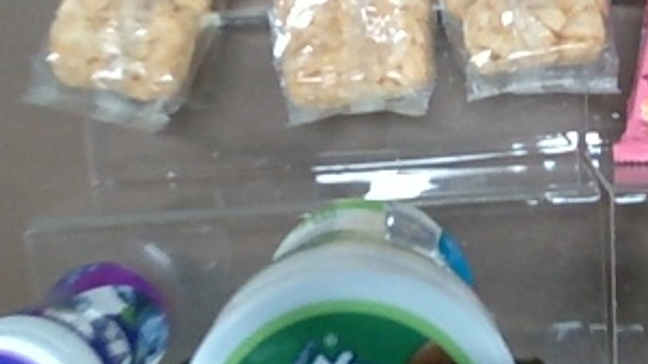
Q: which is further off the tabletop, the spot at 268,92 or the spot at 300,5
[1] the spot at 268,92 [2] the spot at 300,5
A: [2] the spot at 300,5
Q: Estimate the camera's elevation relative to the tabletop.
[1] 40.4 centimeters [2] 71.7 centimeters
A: [1] 40.4 centimeters
